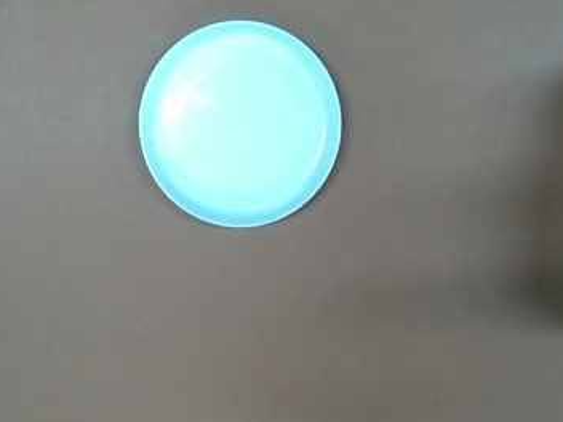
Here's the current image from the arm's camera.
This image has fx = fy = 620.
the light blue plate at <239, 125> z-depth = 0.58 metres.
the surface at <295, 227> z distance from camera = 0.60 metres.
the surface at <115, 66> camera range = 0.58 metres.
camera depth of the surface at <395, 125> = 0.59 metres.
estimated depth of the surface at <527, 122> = 0.59 metres.
